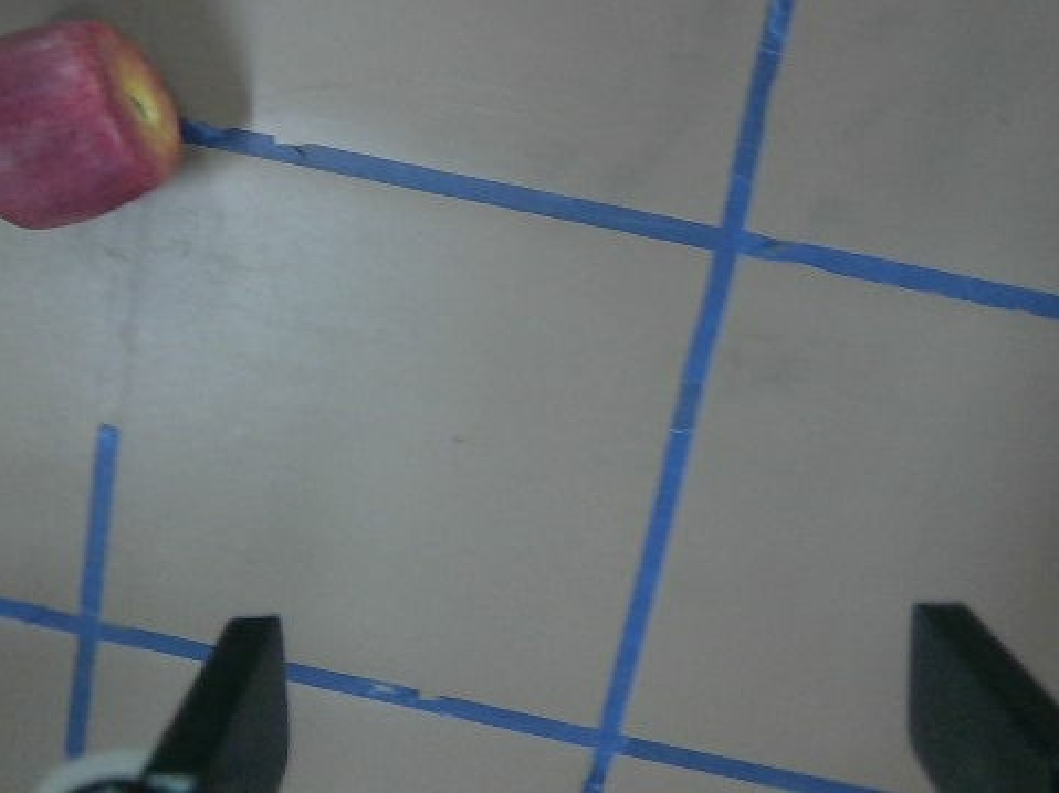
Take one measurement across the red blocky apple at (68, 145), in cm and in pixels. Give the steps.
Actual size ~ 6.9 cm
Edges: (17, 33), (100, 212)
Size in pixels = sqrt((100 - 17)**2 + (212 - 33)**2) = 197 px
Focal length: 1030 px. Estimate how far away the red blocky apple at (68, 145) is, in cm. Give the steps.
Depth = focal length * actual size / size in pixels = 1030 * 6.9 / 197 = 36.1 cm
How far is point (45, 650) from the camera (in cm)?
48.1
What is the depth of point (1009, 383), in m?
0.424
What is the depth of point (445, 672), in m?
0.469
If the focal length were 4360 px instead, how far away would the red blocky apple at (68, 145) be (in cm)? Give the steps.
Depth = focal length * actual size / size in pixels = 4360 * 6.9 / 197 = 152.7 cm
